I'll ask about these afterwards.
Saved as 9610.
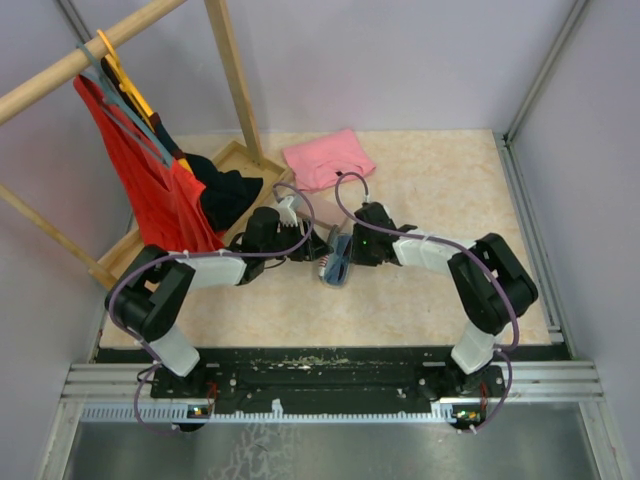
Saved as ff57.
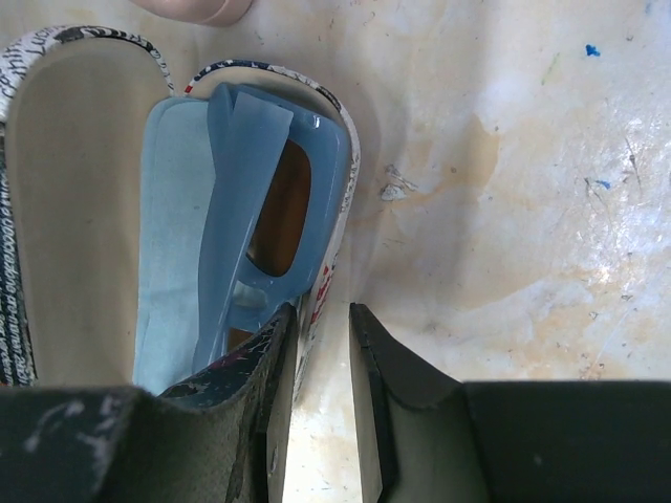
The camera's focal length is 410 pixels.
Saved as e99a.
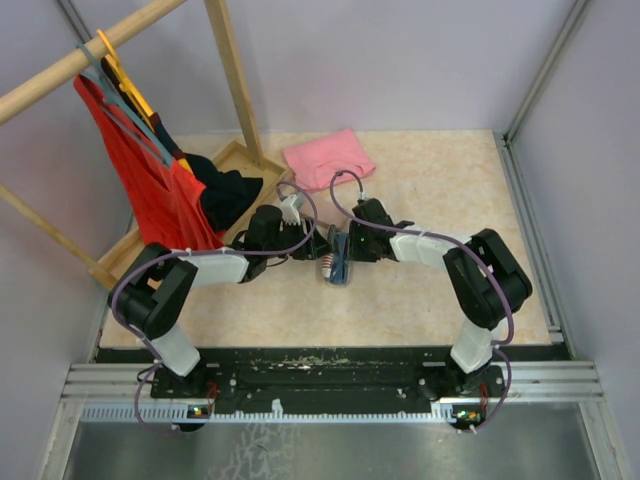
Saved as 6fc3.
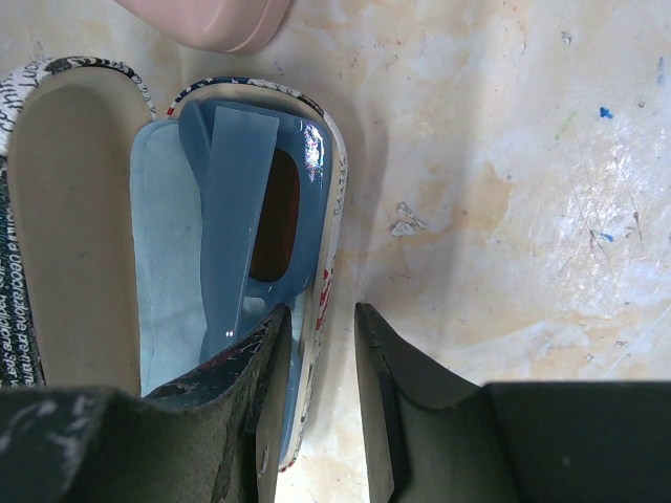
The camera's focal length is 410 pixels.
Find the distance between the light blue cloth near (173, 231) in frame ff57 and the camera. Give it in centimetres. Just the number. 14.4
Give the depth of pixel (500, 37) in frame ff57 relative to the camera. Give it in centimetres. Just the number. 10.8
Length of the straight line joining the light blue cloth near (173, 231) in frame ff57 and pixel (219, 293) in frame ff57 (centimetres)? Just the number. 2.8
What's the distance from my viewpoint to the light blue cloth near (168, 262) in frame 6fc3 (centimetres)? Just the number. 12.7
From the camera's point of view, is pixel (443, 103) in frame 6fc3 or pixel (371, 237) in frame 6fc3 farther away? pixel (371, 237) in frame 6fc3
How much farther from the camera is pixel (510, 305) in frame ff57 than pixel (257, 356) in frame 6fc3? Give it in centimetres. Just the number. 4.0
